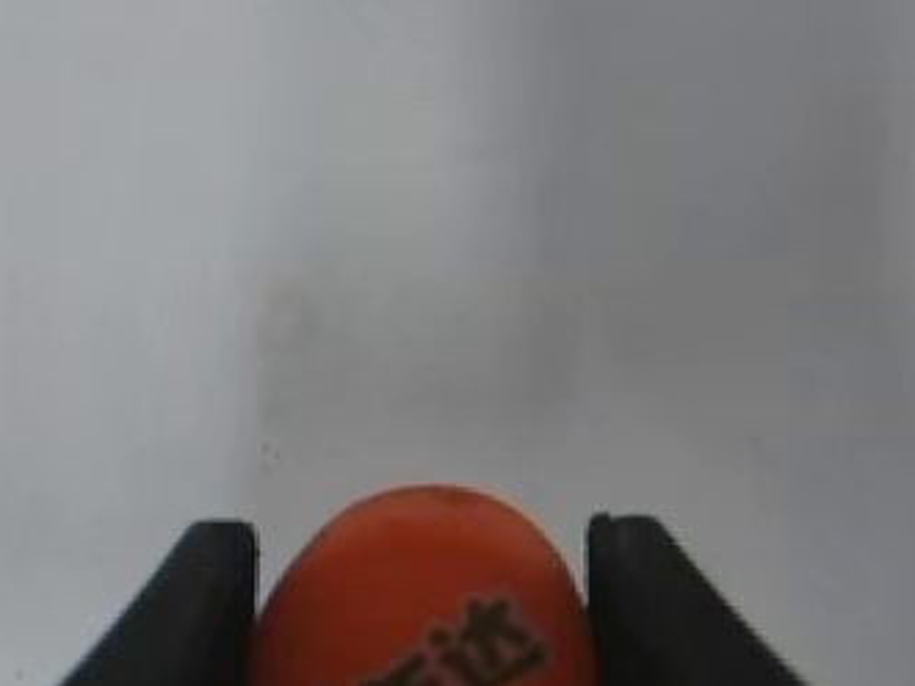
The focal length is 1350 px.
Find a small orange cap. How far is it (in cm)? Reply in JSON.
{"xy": [427, 684], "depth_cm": 10.2}
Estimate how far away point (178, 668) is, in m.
0.09
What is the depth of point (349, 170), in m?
0.15
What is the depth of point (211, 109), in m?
0.15
